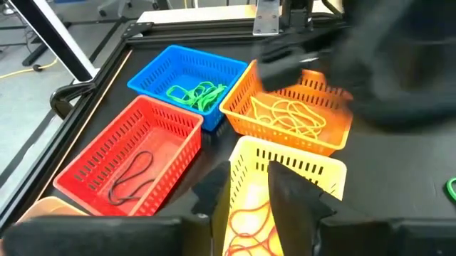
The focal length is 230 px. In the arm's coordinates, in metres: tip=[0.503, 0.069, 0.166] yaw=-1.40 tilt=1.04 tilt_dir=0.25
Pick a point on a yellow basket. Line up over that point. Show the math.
Yellow basket: pixel (246, 207)
Going straight down, the gripper lands at: (262, 250)
Error right in the image ≈ -0.016 m
Error up in the image ≈ 0.045 m
Image right, in the arm's axes = (cos(yaw), sin(yaw)) = (cos(-1.40), sin(-1.40)) = (0.170, -0.985)
Image up, in the arm's axes = (-sin(yaw), cos(yaw)) = (0.985, 0.170)
Move = error right × image right + error up × image up = -0.016 × (0.170, -0.985) + 0.045 × (0.985, 0.170) = (0.042, 0.023) m
Target = tip + move = (0.503, 0.069) + (0.042, 0.023) = (0.545, 0.092) m
Length of the move = √(0.042² + 0.023²) = 0.048 m
Lined up before the move (within 0.02 m)? 0.048 ≥ 0.02, so no
